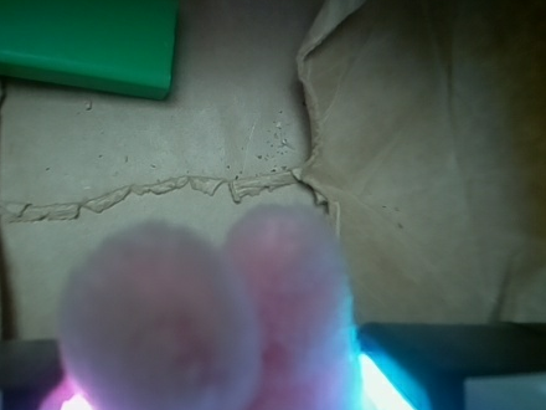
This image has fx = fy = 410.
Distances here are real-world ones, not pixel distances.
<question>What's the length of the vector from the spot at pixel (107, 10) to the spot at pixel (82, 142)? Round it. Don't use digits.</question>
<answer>Four centimetres</answer>
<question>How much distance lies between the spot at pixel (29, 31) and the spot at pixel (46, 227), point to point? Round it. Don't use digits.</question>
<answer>Six centimetres</answer>
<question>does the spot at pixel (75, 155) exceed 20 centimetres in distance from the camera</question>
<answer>No</answer>
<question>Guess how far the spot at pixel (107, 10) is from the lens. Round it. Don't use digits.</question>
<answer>Eleven centimetres</answer>
